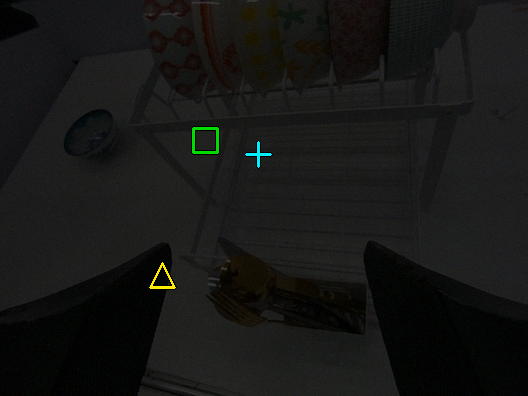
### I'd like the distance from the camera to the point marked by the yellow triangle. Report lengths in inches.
5.3 inches

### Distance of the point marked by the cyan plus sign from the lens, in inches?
22.5 inches

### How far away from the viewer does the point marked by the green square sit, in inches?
24.5 inches

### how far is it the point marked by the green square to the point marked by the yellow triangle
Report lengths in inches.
20.3 inches

